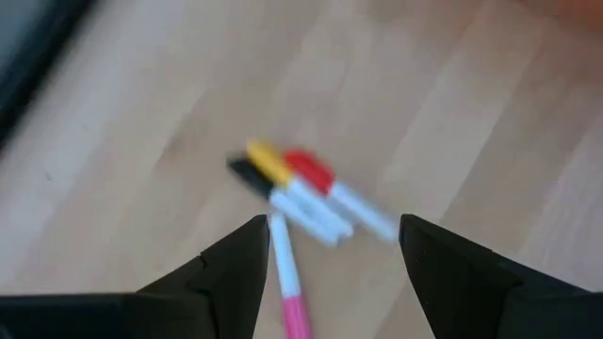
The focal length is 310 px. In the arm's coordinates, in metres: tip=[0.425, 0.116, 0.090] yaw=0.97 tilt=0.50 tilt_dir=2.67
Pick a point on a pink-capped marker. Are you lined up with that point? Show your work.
Pink-capped marker: pixel (294, 310)
Spot straight below the gripper: (330, 222)
Error right in the picture ≈ -0.024 m
Error up in the picture ≈ -0.055 m
Picture right, in the arm's axes = (cos(yaw), sin(yaw)) = (cos(0.97), sin(0.97)) = (0.565, 0.825)
Picture up, in the arm's axes = (-sin(yaw), cos(yaw)) = (-0.825, 0.565)
Move = error right × picture right + error up × picture up = -0.024 × (0.565, 0.825) + (-0.055) × (-0.825, 0.565) = (0.032, -0.051) m
Target = tip + move = (0.425, 0.116) + (0.032, -0.051) = (0.457, 0.065) m
Length of the move = √(0.032² + (-0.051)²) = 0.060 m
Lined up (within 0.02 m)? 0.060 ≥ 0.02, so no
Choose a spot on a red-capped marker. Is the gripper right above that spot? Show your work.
Red-capped marker: pixel (306, 165)
Spot straight below the gripper: (330, 222)
Error right in the picture ≈ -0.015 m
Error up in the picture ≈ 0.037 m
Picture right, in the arm's axes = (cos(yaw), sin(yaw)) = (cos(0.97), sin(0.97)) = (0.565, 0.825)
Picture up, in the arm's axes = (-sin(yaw), cos(yaw)) = (-0.825, 0.565)
Move = error right × picture right + error up × picture up = -0.015 × (0.565, 0.825) + 0.037 × (-0.825, 0.565) = (-0.039, 0.009) m
Target = tip + move = (0.425, 0.116) + (-0.039, 0.009) = (0.386, 0.125) m
Length of the move = √((-0.039)² + 0.009²) = 0.040 m
Lined up (within 0.02 m)? 0.040 ≥ 0.02, so no
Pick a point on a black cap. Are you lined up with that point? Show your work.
Black cap: pixel (241, 165)
Spot straight below the gripper: (330, 222)
Error right in the picture ≈ -0.058 m
Error up in the picture ≈ 0.038 m
Picture right, in the arm's axes = (cos(yaw), sin(yaw)) = (cos(0.97), sin(0.97)) = (0.565, 0.825)
Picture up, in the arm's axes = (-sin(yaw), cos(yaw)) = (-0.825, 0.565)
Move = error right × picture right + error up × picture up = -0.058 × (0.565, 0.825) + 0.038 × (-0.825, 0.565) = (-0.064, -0.026) m
Target = tip + move = (0.425, 0.116) + (-0.064, -0.026) = (0.361, 0.090) m
Length of the move = √((-0.064)² + (-0.026)²) = 0.069 m
Lined up (within 0.02 m)? 0.069 ≥ 0.02, so no
